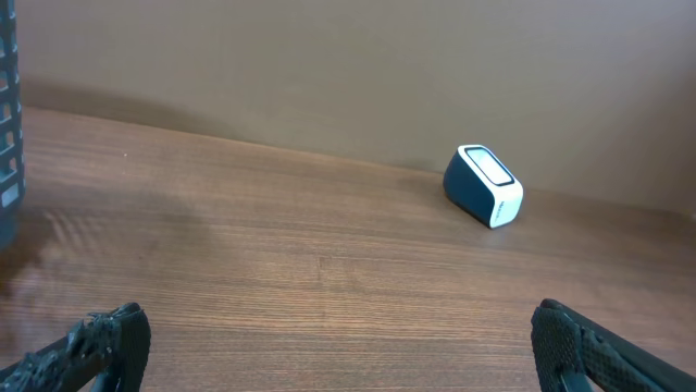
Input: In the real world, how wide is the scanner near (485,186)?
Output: About 134 millimeters.
